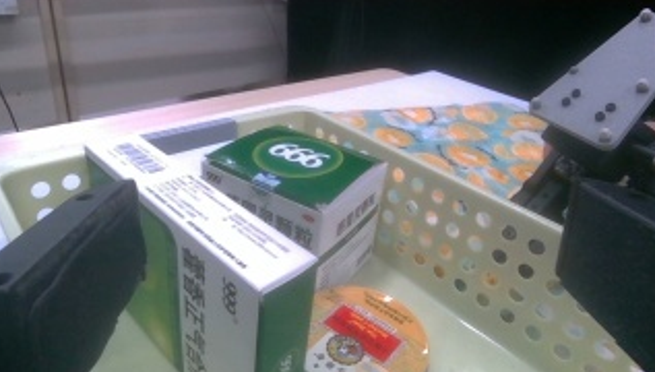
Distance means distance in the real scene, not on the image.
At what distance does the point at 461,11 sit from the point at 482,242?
0.998m

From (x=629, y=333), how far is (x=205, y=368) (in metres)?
0.166

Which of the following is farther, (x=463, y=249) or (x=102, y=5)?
(x=102, y=5)

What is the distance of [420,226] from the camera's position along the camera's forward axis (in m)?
0.285

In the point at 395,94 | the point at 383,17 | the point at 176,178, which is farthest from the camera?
the point at 383,17

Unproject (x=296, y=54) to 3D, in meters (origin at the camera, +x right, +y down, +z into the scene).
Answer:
(-0.109, -0.459, 1.546)

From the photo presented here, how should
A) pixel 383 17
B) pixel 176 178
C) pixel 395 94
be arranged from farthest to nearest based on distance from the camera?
pixel 383 17 → pixel 395 94 → pixel 176 178

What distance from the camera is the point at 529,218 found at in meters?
0.234

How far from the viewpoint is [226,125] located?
297mm

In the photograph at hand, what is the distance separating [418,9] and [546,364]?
114.8 cm

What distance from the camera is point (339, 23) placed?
1.545 m

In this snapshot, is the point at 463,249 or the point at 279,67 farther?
the point at 279,67

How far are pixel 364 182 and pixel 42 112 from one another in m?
1.465

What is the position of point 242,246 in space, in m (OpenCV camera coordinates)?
(-0.032, 0.022, 0.167)

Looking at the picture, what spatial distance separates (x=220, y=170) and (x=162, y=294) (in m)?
0.077

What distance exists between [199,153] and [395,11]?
1139 mm

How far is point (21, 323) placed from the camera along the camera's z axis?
0.188ft

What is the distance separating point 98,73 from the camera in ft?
4.765

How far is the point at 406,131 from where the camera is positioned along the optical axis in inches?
20.22

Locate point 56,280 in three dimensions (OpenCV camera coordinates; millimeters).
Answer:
(-40, 14, 64)

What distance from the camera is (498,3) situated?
1014 millimetres

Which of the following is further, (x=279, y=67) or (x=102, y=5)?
(x=279, y=67)

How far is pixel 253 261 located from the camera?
161mm
